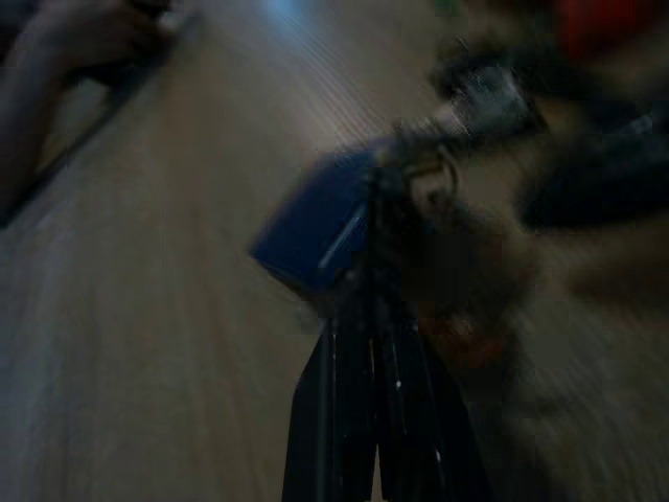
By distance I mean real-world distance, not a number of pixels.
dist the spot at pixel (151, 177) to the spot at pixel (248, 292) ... 19.4 cm
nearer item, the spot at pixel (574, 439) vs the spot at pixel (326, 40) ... the spot at pixel (574, 439)
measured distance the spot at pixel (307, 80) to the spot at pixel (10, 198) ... 40.0 cm
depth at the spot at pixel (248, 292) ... 22.1 cm
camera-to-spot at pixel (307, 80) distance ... 30.9 cm
